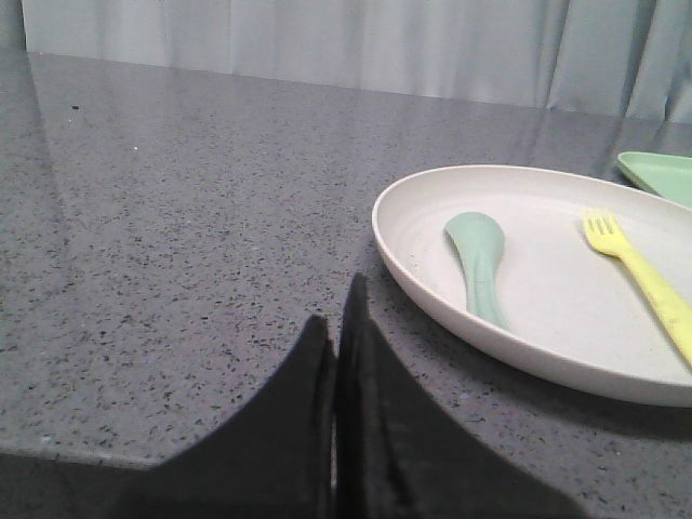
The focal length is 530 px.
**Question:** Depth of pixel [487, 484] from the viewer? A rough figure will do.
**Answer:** 6 centimetres.

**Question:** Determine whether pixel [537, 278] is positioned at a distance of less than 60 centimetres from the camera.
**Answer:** Yes.

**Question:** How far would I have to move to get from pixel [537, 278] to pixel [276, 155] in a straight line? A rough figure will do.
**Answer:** 25 centimetres.

